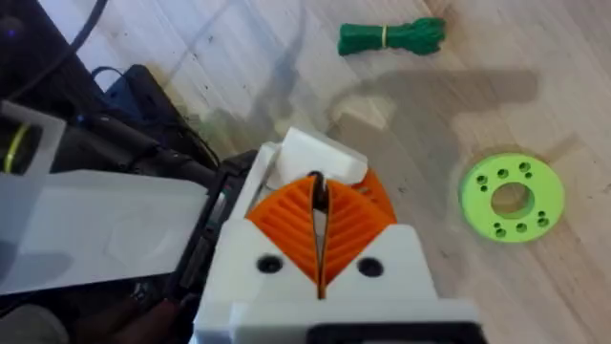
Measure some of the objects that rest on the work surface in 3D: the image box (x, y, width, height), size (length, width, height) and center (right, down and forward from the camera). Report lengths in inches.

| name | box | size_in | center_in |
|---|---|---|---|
| green bundled cord | [338, 17, 107, 38] | [3.7, 1.2, 1.0] | [3.1, -5.0, 12.9] |
| lime green plastic ring | [460, 154, 104, 89] | [3.5, 3.4, 0.7] | [7.8, 1.0, 13.3] |

